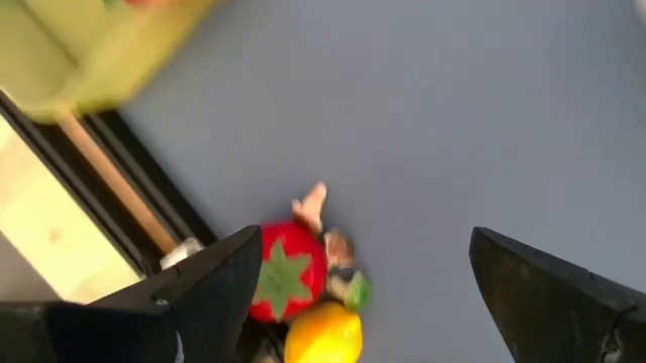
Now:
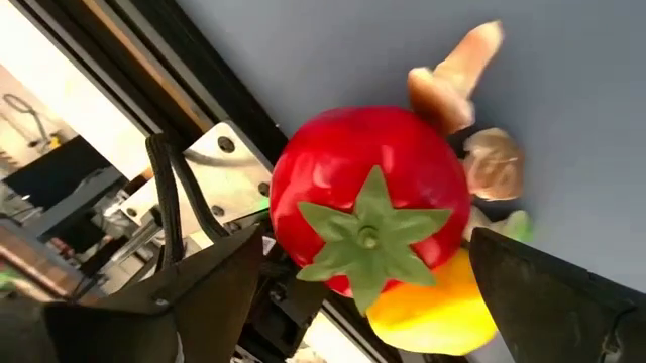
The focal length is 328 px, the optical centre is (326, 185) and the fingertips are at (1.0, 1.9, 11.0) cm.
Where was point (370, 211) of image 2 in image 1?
[277, 260]
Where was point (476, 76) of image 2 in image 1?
[319, 208]
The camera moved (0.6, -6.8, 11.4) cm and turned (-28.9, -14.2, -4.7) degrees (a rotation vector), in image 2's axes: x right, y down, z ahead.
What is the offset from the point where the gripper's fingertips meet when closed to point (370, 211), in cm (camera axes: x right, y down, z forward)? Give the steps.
In image 1: (277, 260)
Lens distortion: small
Corrected for the turn = (277, 260) rotated by (28.9, 14.2, 4.7) degrees = (361, 89)
Shift in y = 89 - 211 = -122 px
Pixels from centre = 89 - 185 = -96 px
Depth = (focal length × move down - pixels from centre × move ahead) / shift = (328 × (-6.8) - (-96) × 11.4) / (-122) = (-2230.4 - (-1094.4)) / (-122) = -1136 / (-122) = 9.3 cm
Right of the camera = (x - centre x) × depth / focal length = (370 - 326) × 9.3 / 328 = 1.2 cm
Down from the camera = (y - centre y) × depth / focal length = (211 - 185) × 9.3 / 328 = 0.7 cm
Offset = (right, down, depth) - fingertips = (1.2, 0.7, 9.3) - (1.0, 1.9, 11.0) = (0.2, -1.2, -1.7) cm
Would the fingertips close on that exact spot? maybe
